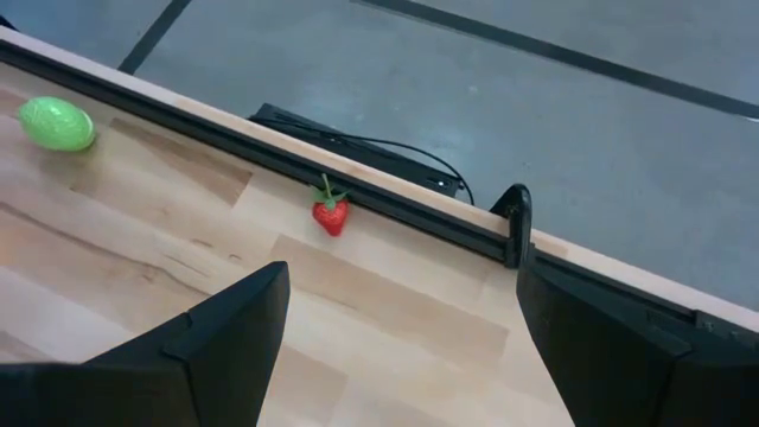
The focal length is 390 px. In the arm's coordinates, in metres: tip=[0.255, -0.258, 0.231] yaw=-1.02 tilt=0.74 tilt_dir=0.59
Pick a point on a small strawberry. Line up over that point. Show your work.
Small strawberry: pixel (330, 214)
Where the gripper would land: (402, 338)
Gap right in the image: about -0.062 m
Gap up in the image: about 0.102 m
Image right, in the arm's axes = (cos(yaw), sin(yaw)) = (cos(-1.02), sin(-1.02)) = (0.523, -0.852)
Image up, in the arm's axes = (-sin(yaw), cos(yaw)) = (0.852, 0.523)
Move = gap right * image right + gap up * image up = -0.062 * (0.523, -0.852) + 0.102 * (0.852, 0.523) = (0.054, 0.106) m
Goal = tip + move = (0.255, -0.258) + (0.054, 0.106) = (0.309, -0.152) m
Length of the move = sqrt(0.054^2 + 0.106^2) = 0.119 m
Lined up before moving (within 0.02 m)? 0.119 >= 0.02, so no
